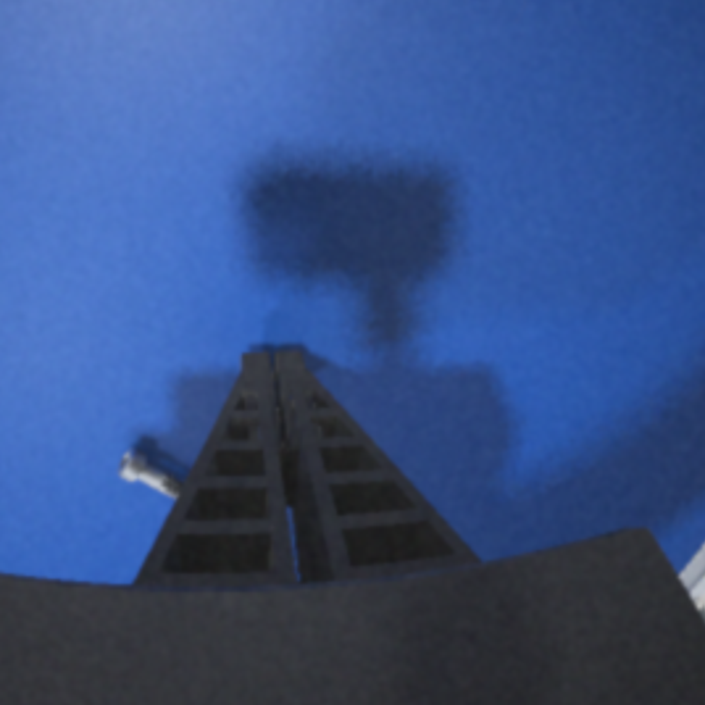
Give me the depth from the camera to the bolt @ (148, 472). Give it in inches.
5.3 inches
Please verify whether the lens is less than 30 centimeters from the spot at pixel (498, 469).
Yes
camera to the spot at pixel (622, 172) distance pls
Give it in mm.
123 millimeters
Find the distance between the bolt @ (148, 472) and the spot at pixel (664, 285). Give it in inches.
6.6 inches
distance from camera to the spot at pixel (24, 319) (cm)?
11.0 centimeters
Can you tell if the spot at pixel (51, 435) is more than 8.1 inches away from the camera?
No
